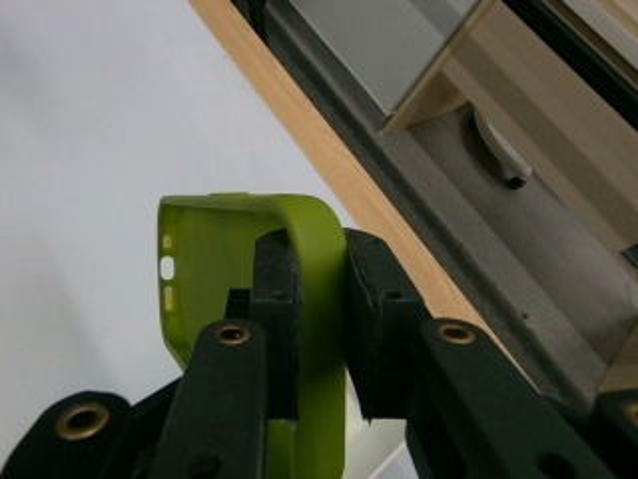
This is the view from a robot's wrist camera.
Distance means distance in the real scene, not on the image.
1. Give an estimate of the distance between the spot at 621,156 and the spot at 351,210.
1.05 metres
2. Checking: how far is the spot at 471,200 from the spot at 493,216?
0.11 metres
3. Give me the depth of the spot at 503,44.
1.35 metres
4. Could you estimate how much farther the spot at 493,216 is from the camera than the spot at 351,210?
1.19 metres
5. closer to camera: the spot at 353,84 or the spot at 621,156?
the spot at 621,156
